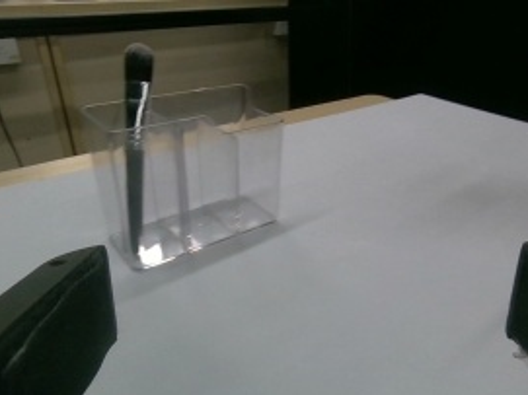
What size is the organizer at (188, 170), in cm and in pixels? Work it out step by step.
Physical size ≈ 13.0 cm
Edges: (101, 190), (280, 152)
Size in the image = √((280 - 101)² + (190 - 152)²) = 183 px
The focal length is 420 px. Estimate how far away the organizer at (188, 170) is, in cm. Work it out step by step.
Depth = focal length · physical size / size in the image = 420 · 13.0 / 183 = 29.8 cm
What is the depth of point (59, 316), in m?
0.070
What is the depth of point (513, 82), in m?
1.050
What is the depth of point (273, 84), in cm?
195.7
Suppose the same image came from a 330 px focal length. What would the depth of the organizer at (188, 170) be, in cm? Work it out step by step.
Depth = focal length · physical size / size in the image = 330 · 13.0 / 183 = 23.4 cm
